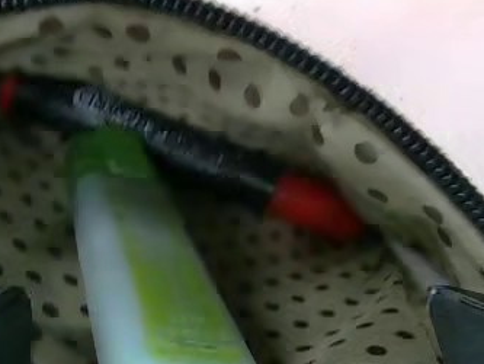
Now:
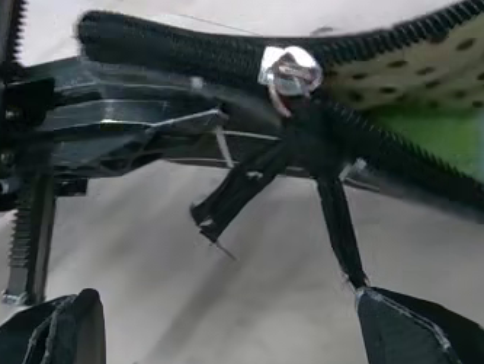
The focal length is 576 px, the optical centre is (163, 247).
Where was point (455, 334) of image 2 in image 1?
on the gripper
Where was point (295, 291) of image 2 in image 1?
out of view
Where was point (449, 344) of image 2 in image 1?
on the gripper
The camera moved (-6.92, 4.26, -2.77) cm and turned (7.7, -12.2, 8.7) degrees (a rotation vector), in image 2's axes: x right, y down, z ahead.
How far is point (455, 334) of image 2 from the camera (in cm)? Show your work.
In image 1: it moves with the camera, so can't triangulate
Estimated depth ≈ 7.5 cm
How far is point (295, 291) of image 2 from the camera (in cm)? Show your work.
In image 1: out of view, so can't triangulate
Estimated depth ≈ 23.1 cm
